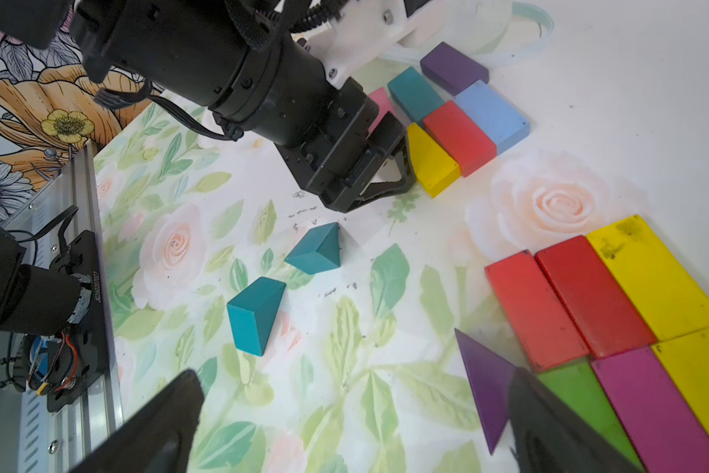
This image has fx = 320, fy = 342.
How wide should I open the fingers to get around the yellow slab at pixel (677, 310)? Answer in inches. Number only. 1.2
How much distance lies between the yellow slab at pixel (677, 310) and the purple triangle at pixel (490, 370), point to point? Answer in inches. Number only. 3.9
